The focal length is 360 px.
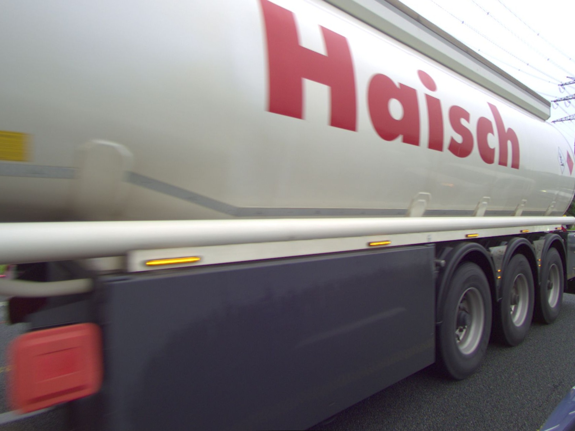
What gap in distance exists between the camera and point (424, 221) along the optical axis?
287cm

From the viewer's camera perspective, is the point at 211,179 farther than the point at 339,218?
No

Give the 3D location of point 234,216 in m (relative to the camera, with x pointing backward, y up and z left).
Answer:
(-1.74, -0.01, 0.26)

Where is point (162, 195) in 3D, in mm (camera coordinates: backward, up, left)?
(-1696, 89, 586)

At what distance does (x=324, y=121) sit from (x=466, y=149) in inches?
69.8

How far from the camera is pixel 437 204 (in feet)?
10.6

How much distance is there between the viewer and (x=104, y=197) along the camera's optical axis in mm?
1606

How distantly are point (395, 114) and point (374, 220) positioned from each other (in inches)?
28.8

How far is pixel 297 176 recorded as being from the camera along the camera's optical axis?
200cm

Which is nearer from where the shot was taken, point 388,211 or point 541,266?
point 388,211

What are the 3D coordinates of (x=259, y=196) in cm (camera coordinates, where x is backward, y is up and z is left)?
(-192, 10, 15)

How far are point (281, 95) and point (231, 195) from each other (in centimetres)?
53

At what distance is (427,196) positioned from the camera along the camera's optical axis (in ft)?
10.1

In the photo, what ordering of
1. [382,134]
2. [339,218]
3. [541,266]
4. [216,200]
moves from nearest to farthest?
[216,200] → [339,218] → [382,134] → [541,266]

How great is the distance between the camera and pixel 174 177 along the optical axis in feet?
5.38

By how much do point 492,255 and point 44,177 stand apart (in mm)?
3808

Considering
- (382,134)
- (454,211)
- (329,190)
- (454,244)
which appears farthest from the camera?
(454,211)

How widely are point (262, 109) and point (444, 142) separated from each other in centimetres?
186

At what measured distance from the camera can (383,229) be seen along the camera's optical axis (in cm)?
253

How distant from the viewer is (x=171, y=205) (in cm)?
180

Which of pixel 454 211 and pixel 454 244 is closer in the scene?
pixel 454 244

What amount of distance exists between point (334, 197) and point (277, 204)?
53 cm

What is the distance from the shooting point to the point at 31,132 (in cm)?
128
